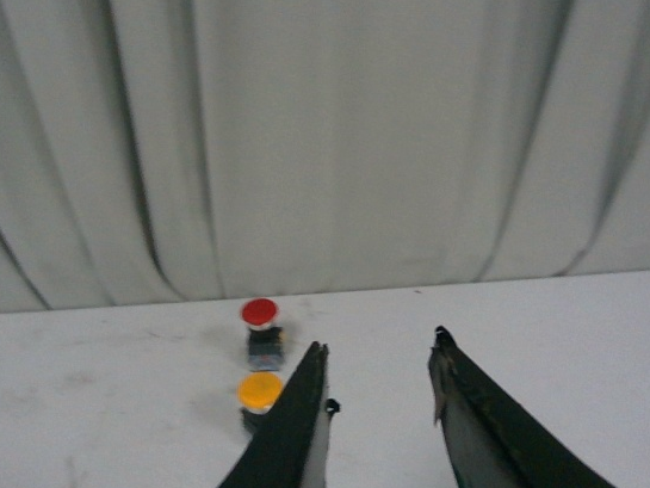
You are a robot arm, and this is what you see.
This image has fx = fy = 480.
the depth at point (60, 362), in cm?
The depth is 52.7 cm.
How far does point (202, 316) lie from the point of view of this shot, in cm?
58.7 cm or so.
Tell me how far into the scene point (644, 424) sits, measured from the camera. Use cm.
Roughly 44.4 cm from the viewpoint.
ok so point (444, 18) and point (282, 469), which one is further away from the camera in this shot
Probably point (444, 18).
